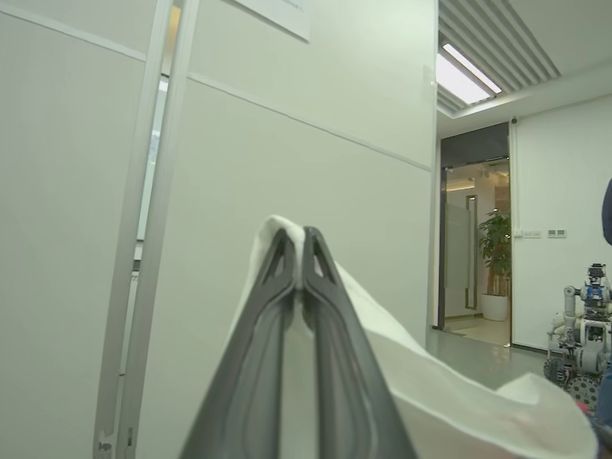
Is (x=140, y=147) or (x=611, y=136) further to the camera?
(x=611, y=136)

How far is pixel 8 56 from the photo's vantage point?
46.8 cm

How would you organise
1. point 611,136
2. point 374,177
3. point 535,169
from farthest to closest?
point 535,169, point 611,136, point 374,177

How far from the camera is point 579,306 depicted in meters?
2.349

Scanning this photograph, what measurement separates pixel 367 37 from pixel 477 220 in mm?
3475

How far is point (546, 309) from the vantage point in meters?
3.155

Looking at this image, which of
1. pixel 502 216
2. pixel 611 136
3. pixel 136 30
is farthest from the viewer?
pixel 502 216

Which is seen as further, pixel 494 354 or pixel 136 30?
pixel 494 354

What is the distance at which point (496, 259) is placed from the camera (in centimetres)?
368.4

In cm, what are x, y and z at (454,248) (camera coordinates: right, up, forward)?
(181.4, -23.4, 390.4)

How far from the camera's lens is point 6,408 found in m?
0.466

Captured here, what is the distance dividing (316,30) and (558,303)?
3.515 metres

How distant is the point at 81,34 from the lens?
0.533m

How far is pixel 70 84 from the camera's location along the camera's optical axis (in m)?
0.526

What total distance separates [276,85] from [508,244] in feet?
12.112

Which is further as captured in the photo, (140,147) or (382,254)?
(382,254)

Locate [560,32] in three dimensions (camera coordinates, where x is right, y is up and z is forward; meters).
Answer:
(2.049, 1.589, 2.450)

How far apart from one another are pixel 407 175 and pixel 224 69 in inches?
28.04

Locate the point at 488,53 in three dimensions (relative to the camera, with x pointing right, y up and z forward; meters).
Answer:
(1.605, 1.555, 2.717)

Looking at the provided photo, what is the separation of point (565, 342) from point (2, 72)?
320.9 centimetres

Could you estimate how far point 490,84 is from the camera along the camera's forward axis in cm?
306.7

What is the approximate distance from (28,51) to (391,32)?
104.7 centimetres

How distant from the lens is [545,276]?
10.446ft
